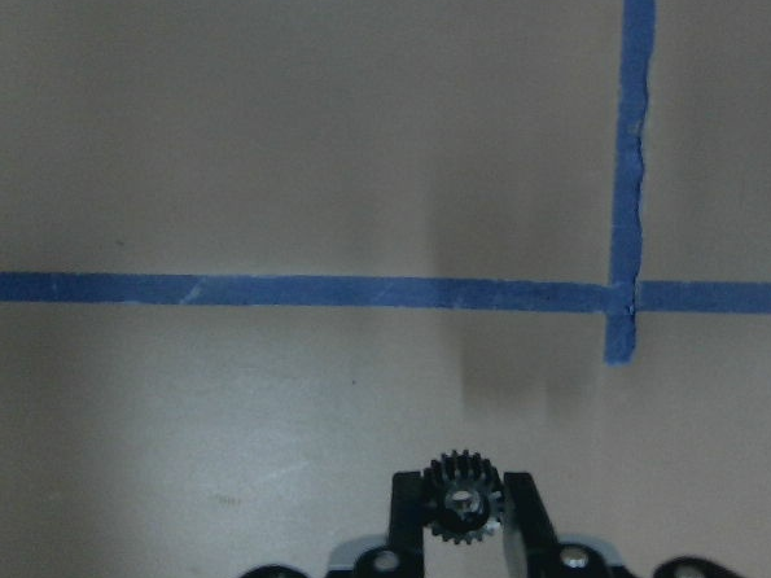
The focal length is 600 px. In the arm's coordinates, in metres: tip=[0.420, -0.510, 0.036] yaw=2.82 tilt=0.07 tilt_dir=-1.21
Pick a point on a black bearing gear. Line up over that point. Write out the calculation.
Black bearing gear: at (459, 499)
Spot straight below the gripper: (461, 511)
Gap right in the picture: about 0.000 m
Gap up in the picture: about 0.004 m
Picture right, in the arm's axes = (cos(yaw), sin(yaw)) = (cos(2.82), sin(2.82)) = (-0.949, 0.316)
Picture up, in the arm's axes = (-sin(yaw), cos(yaw)) = (-0.316, -0.949)
Move = gap right * picture right + gap up * picture up = 0.000 * (-0.949, 0.316) + 0.004 * (-0.316, -0.949) = (-0.001, -0.004) m
Goal = tip + move = (0.420, -0.510) + (-0.001, -0.004) = (0.419, -0.514) m
Distance to move = sqrt((-0.001)^2 + (-0.004)^2) = 0.004 m
Already lined up (within 0.02 m)? 0.004 < 0.02, so yes
